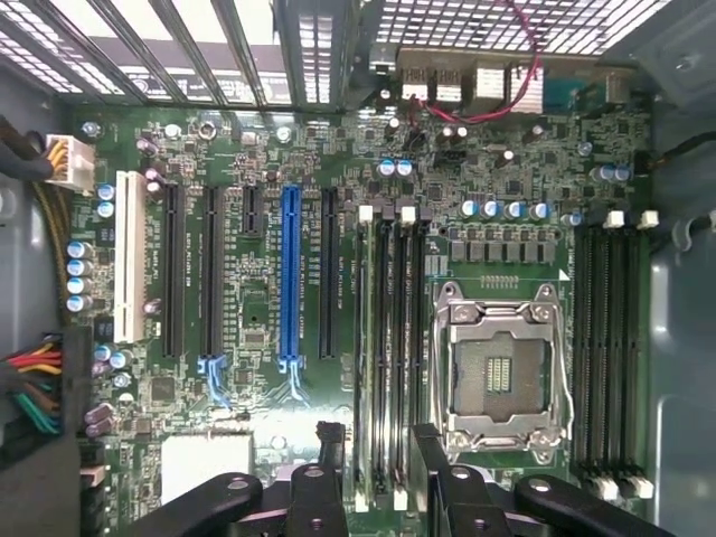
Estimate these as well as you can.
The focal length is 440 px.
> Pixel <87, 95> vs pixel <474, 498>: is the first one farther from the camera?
Yes
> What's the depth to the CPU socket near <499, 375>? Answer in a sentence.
The range from the camera to the CPU socket near <499, 375> is 9.7 in.
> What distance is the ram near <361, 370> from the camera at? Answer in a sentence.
The ram near <361, 370> lies at roughly 9.5 in from the camera.
